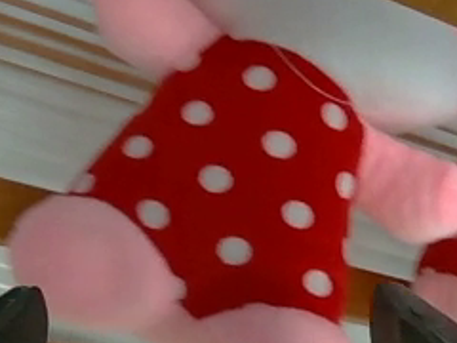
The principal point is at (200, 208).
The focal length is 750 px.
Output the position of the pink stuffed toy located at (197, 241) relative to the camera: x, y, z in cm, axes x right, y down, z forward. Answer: (-0.1, 0.9, 20.0)
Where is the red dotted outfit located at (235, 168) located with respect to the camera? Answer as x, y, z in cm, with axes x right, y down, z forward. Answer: (0.9, -1.1, 20.2)
